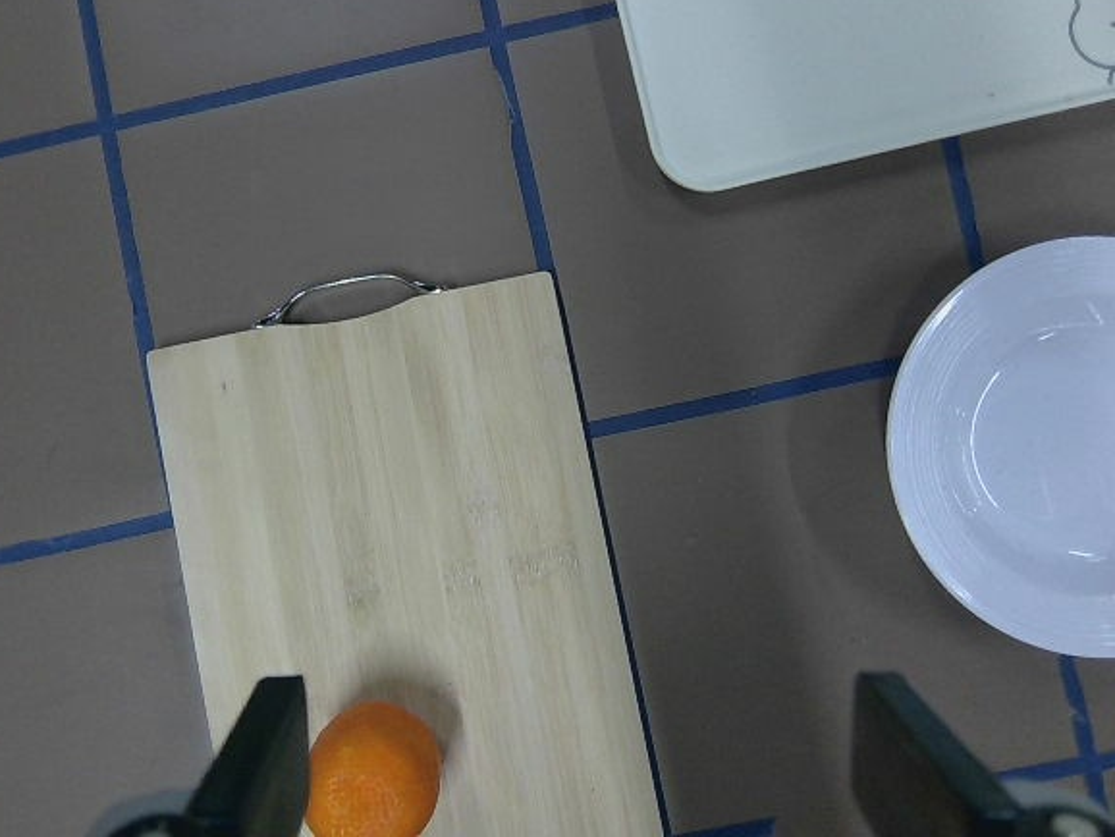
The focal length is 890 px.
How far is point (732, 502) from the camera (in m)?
0.51
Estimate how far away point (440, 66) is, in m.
0.53
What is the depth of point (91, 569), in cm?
52.8
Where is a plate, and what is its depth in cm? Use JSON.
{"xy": [1002, 417], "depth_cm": 49.6}
